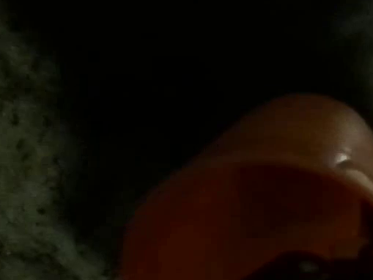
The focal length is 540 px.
Depth-wise, the spot at x=8, y=250 exceeds the spot at x=331, y=36 by 3.5 inches.
The estimated depth of the spot at x=362, y=21 from the camera is 7.6 inches.
The straight-line distance between the spot at x=362, y=21 and the spot at x=48, y=263 is 7.6 inches.
The vector from the spot at x=331, y=36 to the spot at x=83, y=241 has a length of 6.1 inches.
Seen from the camera, the spot at x=30, y=185 lies at a depth of 10.5 inches.
